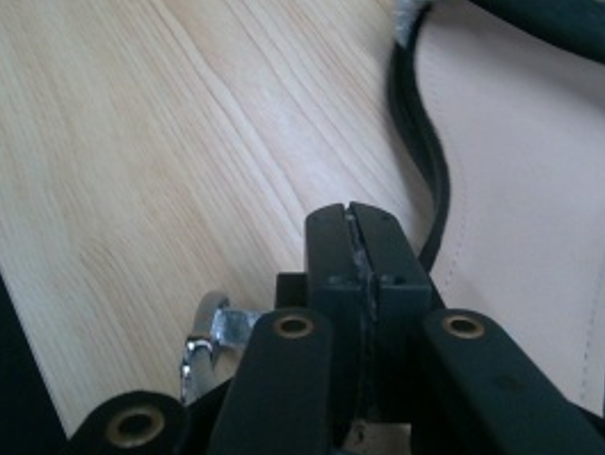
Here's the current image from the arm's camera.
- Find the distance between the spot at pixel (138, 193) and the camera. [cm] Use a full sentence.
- From the lens, the spot at pixel (138, 193) is about 15.8 centimetres away.
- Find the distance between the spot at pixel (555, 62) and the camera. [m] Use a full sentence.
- In this image, the depth of the spot at pixel (555, 62) is roughly 0.166 metres.
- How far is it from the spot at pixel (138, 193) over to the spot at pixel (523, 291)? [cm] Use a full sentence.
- The real-world distance between the spot at pixel (138, 193) and the spot at pixel (523, 291) is approximately 12.2 centimetres.
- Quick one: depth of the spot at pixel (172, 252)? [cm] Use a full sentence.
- The camera is separated from the spot at pixel (172, 252) by 15.1 centimetres.
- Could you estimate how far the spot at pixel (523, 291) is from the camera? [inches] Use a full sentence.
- The z-distance from the camera to the spot at pixel (523, 291) is 5.7 inches.
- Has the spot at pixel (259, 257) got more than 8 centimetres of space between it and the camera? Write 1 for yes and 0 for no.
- 1
